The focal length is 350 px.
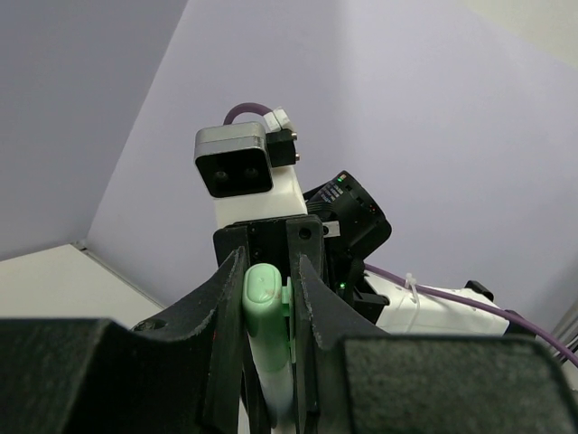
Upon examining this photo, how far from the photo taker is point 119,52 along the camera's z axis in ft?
2.230

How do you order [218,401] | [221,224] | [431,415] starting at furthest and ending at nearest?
[221,224], [218,401], [431,415]

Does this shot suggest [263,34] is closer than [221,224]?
No

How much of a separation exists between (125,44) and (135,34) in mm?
29

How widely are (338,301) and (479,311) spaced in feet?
1.193

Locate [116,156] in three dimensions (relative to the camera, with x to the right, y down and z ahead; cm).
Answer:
(-41.3, -15.1, 85.1)

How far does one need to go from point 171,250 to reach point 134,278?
13.5 cm

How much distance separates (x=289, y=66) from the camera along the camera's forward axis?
0.750 meters

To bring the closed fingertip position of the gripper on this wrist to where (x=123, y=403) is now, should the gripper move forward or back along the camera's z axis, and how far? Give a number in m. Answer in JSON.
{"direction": "back", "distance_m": 0.106}

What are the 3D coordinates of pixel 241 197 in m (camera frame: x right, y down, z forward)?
(-0.030, -0.014, 0.228)

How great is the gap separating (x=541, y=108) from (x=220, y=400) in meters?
0.819

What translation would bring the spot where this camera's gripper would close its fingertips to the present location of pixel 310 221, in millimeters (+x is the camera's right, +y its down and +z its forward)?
(19, -17, 56)

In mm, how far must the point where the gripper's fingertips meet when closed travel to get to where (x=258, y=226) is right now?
68

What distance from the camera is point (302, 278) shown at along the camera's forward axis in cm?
11.3

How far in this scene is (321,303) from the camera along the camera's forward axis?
9.1 centimetres

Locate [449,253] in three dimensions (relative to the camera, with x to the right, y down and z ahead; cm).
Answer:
(34.3, 7.3, 74.8)

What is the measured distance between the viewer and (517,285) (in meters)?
0.725

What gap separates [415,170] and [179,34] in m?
0.600

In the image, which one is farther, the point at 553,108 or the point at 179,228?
the point at 179,228

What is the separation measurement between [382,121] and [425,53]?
15.4cm

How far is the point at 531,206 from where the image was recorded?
0.700m

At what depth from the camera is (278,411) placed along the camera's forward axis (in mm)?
159

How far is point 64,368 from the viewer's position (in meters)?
0.032

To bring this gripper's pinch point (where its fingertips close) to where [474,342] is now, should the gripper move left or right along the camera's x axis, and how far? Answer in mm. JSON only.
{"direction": "right", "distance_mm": 24}

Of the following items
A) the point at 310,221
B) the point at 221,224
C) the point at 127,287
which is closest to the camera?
the point at 310,221

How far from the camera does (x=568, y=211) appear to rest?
27.12 inches

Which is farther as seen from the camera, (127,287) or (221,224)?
(127,287)
